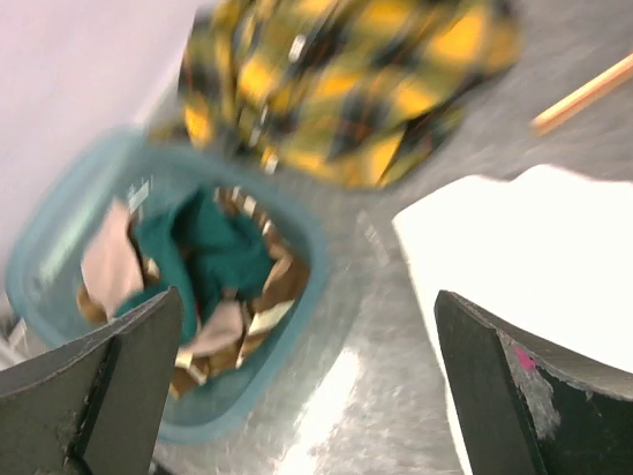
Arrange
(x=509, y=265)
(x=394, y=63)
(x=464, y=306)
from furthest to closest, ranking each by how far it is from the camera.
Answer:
1. (x=394, y=63)
2. (x=509, y=265)
3. (x=464, y=306)

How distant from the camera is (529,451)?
86 millimetres

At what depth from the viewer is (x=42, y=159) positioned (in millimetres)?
610

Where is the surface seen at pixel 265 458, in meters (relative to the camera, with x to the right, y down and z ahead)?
(-0.050, 0.216, 0.437)

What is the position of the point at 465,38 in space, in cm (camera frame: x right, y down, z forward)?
(16.7, -22.3, 50.4)

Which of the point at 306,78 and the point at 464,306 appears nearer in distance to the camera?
the point at 464,306

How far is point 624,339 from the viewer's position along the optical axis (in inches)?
14.05

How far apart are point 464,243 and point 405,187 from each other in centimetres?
10.5

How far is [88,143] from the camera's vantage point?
661 mm

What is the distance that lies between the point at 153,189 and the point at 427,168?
1.143ft

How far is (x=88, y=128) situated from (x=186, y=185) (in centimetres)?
20.7

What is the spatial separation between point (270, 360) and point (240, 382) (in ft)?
0.32

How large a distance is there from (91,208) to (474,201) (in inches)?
19.19

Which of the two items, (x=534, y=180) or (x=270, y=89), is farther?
(x=270, y=89)

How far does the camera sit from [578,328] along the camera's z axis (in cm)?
36.1

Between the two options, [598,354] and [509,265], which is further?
[509,265]

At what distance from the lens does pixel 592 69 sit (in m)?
0.49

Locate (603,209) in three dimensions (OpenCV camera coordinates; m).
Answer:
(0.247, -0.024, 0.385)

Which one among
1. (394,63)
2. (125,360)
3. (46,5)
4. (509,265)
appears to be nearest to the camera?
(125,360)

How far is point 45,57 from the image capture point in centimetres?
56.6

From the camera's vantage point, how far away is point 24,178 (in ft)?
1.97

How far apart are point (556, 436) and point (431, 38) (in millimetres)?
514

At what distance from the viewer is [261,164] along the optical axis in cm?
56.3
